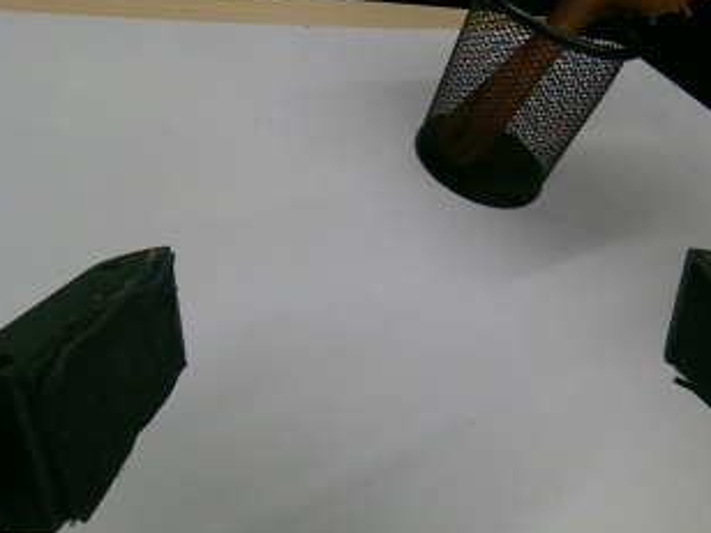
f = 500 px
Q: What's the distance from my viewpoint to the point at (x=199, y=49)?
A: 31.0 cm
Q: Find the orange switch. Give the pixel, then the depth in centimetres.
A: I can't tell, because I don't see any orange switch.
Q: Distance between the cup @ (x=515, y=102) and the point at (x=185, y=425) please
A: 20.0 cm
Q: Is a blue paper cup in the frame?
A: no
